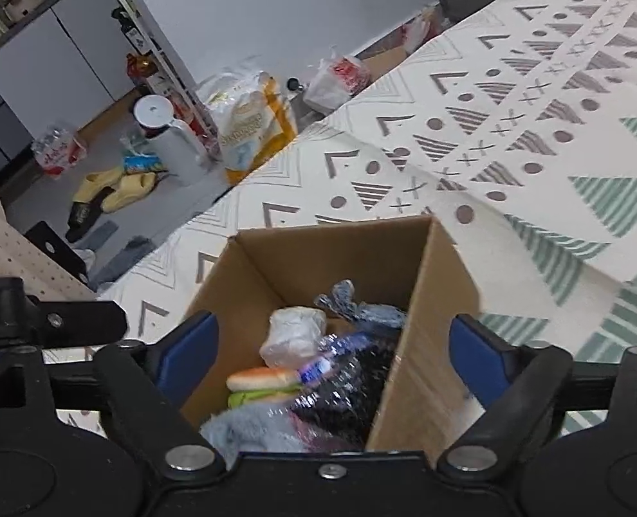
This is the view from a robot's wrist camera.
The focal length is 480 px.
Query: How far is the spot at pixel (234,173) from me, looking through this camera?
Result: The spot at pixel (234,173) sits about 53.3 inches away.
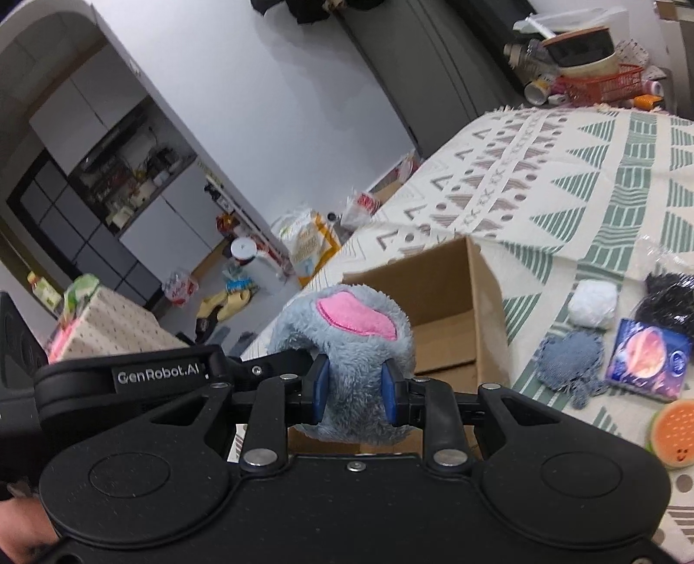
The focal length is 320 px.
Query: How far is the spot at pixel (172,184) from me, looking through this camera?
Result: The spot at pixel (172,184) sits about 82.9 inches away.
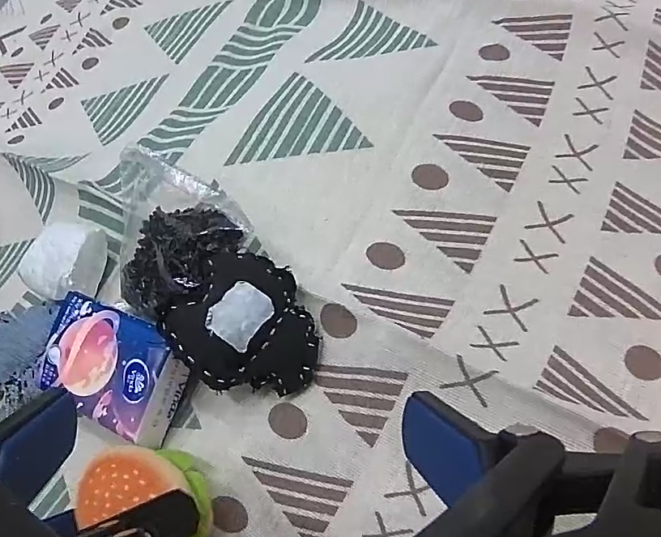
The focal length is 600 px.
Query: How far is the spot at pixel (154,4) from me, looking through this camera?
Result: The spot at pixel (154,4) sits about 18.4 inches away.
